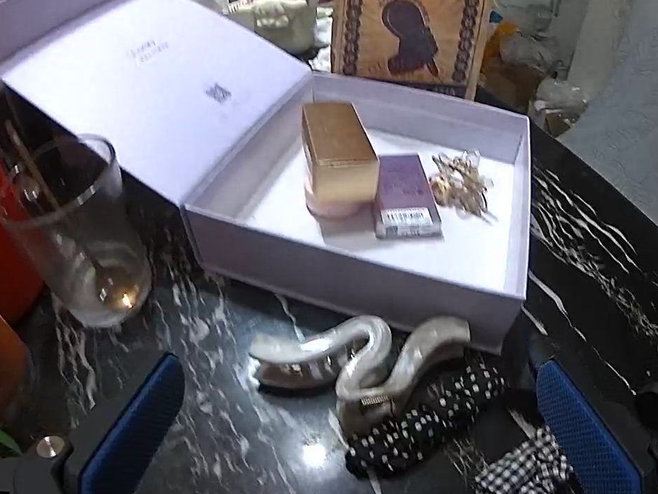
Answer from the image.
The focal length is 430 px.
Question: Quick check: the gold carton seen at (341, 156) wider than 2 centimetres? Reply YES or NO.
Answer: YES

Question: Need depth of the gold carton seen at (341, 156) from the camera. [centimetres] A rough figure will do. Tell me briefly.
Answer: About 29 centimetres.

